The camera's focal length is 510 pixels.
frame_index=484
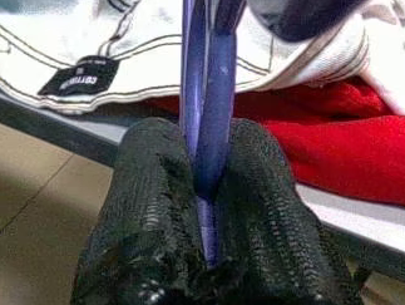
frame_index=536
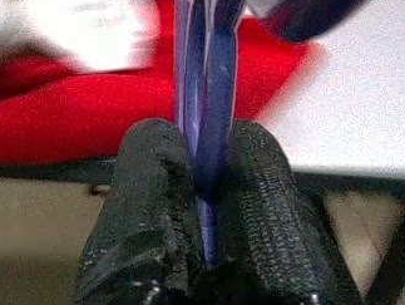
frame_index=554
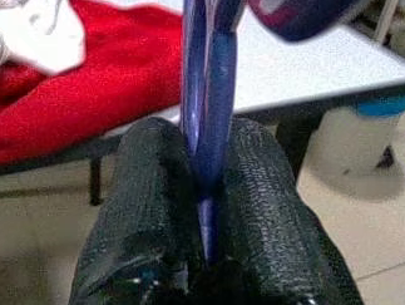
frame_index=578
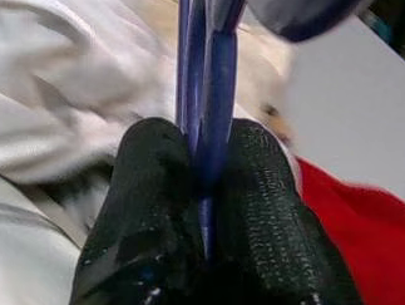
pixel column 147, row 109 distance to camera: 25.0 cm.
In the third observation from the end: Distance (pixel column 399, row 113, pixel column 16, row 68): 23.7 cm.
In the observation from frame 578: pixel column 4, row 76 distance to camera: 21.8 cm.
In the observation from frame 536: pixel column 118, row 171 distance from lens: 7.4 cm.
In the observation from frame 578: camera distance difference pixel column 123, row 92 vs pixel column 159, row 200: 18.3 cm.
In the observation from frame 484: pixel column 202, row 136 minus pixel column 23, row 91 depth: -16.4 cm.
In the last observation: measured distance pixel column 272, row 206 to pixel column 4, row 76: 18.4 cm.
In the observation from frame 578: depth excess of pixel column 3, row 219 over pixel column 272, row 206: 12.3 cm.
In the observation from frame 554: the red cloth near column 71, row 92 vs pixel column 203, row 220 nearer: Pixel column 203, row 220.
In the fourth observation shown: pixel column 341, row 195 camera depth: 34.0 cm.
